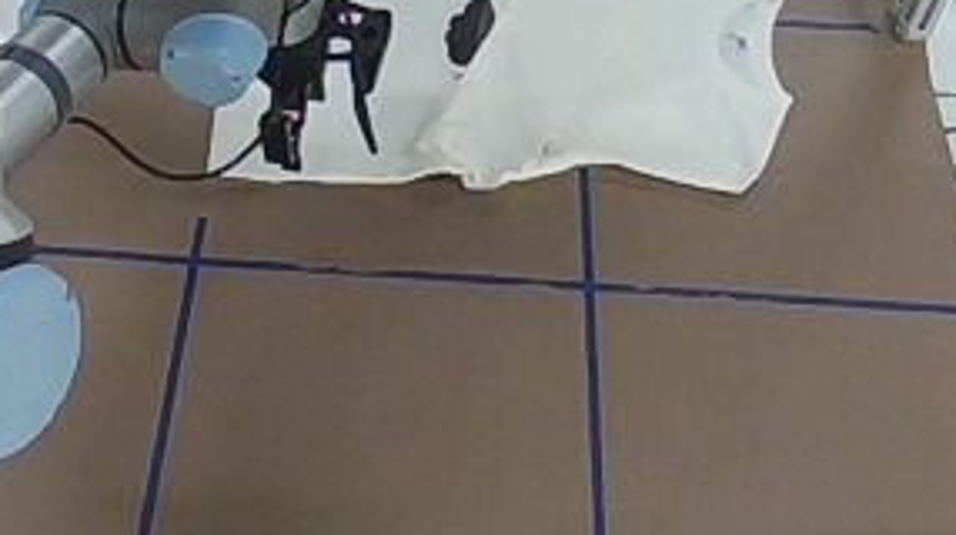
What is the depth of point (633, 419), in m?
1.15
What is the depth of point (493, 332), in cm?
119.9
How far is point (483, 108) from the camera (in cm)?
135.5
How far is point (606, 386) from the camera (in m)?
1.17
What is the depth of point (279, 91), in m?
1.16
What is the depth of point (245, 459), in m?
1.12
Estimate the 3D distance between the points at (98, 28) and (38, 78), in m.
0.09
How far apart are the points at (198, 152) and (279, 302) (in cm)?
22.4
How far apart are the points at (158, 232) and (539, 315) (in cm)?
39.7
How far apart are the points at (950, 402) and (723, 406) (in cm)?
21.3
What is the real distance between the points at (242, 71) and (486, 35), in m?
0.53
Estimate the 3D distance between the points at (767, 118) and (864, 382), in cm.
33.6
